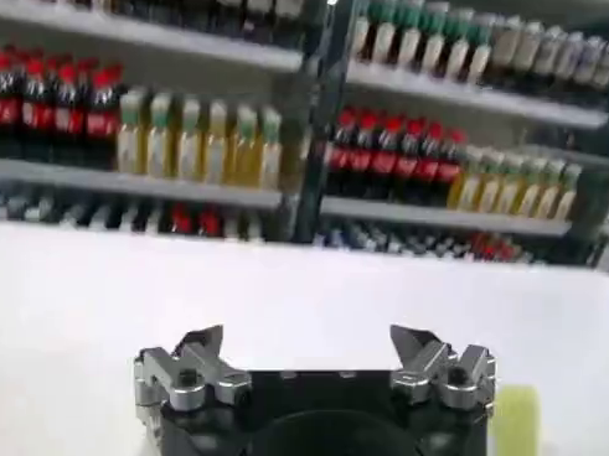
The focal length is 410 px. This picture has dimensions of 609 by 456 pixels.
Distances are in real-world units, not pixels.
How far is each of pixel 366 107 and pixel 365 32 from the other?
0.347m

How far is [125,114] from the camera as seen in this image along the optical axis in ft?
3.225

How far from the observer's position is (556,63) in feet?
4.047

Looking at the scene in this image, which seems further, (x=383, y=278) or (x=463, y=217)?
(x=463, y=217)

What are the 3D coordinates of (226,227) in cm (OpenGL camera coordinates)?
(-23.6, 0.2, -122.4)

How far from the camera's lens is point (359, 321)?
46.7 centimetres

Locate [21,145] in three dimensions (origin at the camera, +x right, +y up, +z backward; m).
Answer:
(-0.682, 0.199, -0.952)

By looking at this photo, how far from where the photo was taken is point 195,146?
1.044m

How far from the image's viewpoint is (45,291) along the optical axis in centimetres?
39.5

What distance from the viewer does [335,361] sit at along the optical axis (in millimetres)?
391

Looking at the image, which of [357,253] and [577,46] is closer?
[357,253]

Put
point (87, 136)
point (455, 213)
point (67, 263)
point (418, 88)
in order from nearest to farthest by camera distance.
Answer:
point (67, 263)
point (87, 136)
point (418, 88)
point (455, 213)

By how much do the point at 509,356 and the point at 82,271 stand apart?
1.588 ft

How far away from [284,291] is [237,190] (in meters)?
0.628

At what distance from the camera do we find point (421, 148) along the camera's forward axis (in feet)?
3.963

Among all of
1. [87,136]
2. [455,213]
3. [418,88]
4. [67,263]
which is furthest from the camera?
[455,213]

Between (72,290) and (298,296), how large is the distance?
0.806ft

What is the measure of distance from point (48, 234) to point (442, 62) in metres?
1.077

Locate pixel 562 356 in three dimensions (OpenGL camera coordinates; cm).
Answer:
(30.1, -15.0, -48.7)

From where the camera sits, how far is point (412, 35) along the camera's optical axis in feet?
3.631

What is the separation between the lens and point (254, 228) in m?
1.249

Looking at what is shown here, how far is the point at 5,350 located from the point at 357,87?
49.97 inches

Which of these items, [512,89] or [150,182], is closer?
[150,182]
